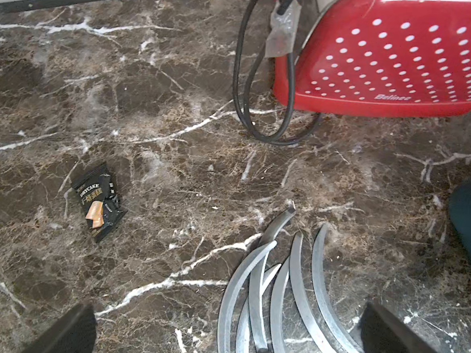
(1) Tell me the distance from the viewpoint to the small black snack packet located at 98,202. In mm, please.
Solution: 330 millimetres
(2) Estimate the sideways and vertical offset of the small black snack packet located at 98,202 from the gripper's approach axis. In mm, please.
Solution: Left by 159 millimetres, then down by 99 millimetres
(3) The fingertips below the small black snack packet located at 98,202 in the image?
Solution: Yes
